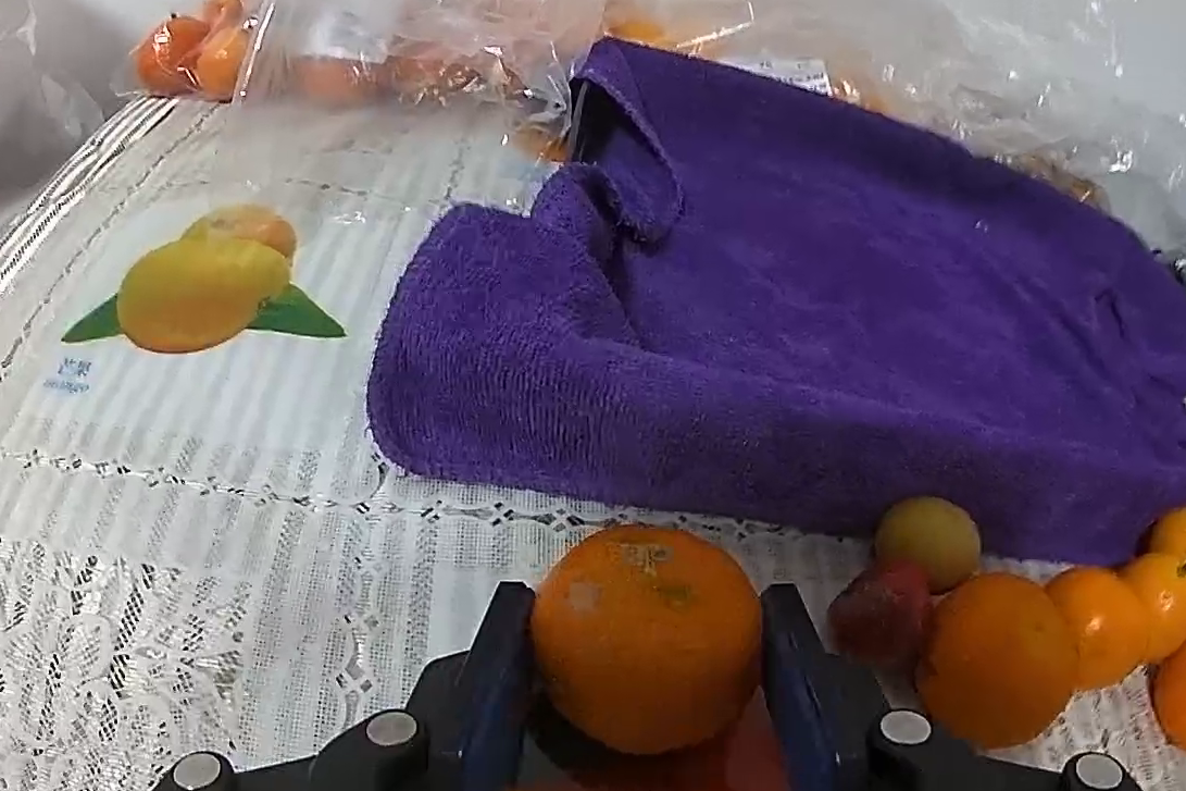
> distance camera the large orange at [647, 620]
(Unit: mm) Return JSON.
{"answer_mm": 99}
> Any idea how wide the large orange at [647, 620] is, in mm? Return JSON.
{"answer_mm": 36}
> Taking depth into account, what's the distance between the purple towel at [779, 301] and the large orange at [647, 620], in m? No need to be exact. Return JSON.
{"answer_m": 0.14}
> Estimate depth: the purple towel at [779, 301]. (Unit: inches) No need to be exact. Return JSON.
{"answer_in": 8}
